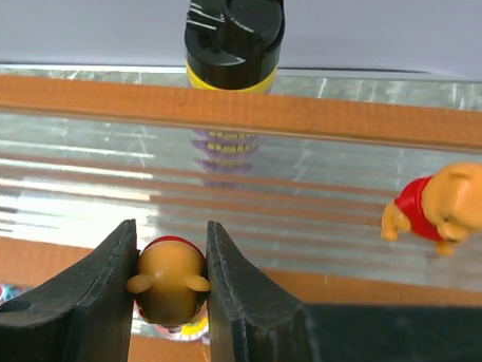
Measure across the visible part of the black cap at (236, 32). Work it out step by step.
Real span ~ 6.2 cm
Endpoints: (186, 29), (283, 35)
Span in pixels = sqrt((283 - 186)**2 + (35 - 29)**2) = 97 px
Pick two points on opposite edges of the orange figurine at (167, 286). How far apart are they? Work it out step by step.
Real span ~ 2.7 cm
Endpoints: (151, 323), (189, 242)
Span in pixels = sqrt((189 - 151)**2 + (323 - 242)**2) = 89 px
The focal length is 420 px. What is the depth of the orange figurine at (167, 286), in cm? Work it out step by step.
Depth = focal length * real span / span in pixels = 420 * 2.7 / 89 = 12.7 cm
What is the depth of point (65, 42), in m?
0.534
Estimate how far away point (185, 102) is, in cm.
20.5
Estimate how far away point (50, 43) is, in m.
0.539
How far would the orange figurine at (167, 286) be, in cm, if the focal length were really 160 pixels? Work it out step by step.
Depth = focal length * real span / span in pixels = 160 * 2.7 / 89 = 4.9 cm
